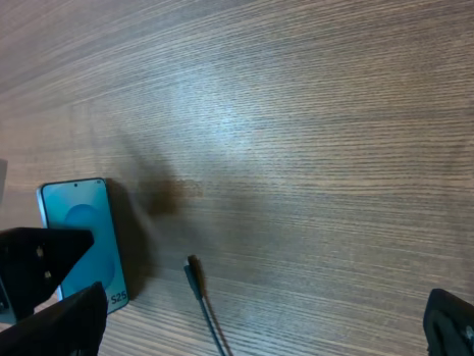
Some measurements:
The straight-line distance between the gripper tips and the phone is 308 millimeters.
